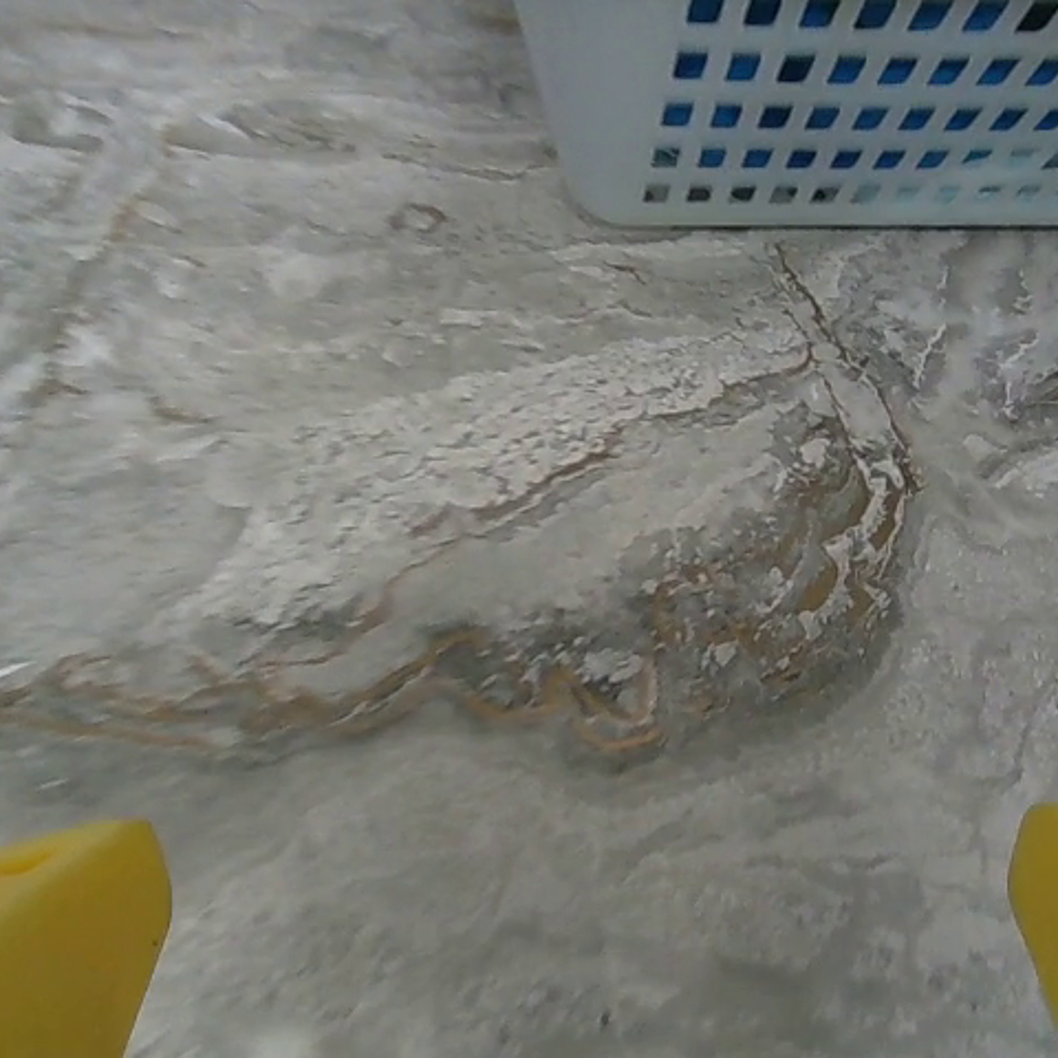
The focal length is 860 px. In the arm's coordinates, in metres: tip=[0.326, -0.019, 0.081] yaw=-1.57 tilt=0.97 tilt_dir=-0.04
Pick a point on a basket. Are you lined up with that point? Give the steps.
Basket: at (909, 109)
Spot straight below the gripper: (569, 922)
Offset right in the picture ≈ 0.070 m
Offset up in the picture ≈ 0.152 m
Picture right, in the arm's axes = (cos(yaw), sin(yaw)) = (cos(-1.57), sin(-1.57)) = (0.001, -1.000)
Picture up, in the arm's axes = (-sin(yaw), cos(yaw)) = (1.000, 0.001)
Move = offset right × picture right + offset up × picture up = 0.070 × (0.001, -1.000) + 0.152 × (1.000, 0.001) = (0.152, -0.070) m
Goal = tip + move = (0.326, -0.019) + (0.152, -0.070) = (0.478, -0.089) m
Length of the move = √(0.152² + (-0.070)²) = 0.167 m
Lined up (within 0.02 m)? 0.167 ≥ 0.02, so no
